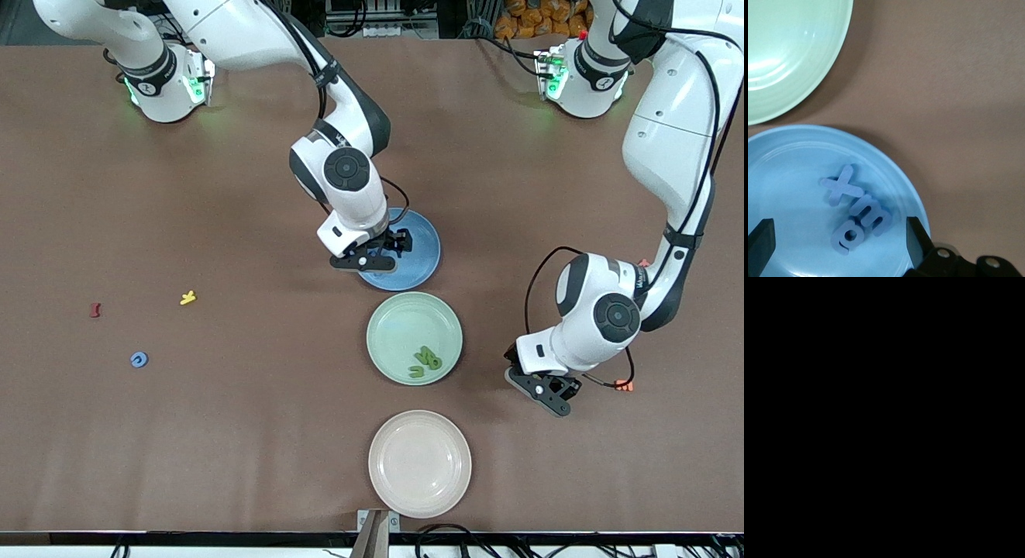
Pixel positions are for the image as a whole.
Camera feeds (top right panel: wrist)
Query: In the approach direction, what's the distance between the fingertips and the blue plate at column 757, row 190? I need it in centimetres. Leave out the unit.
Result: 4.3
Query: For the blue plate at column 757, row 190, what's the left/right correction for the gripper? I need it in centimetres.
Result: left: 8.0
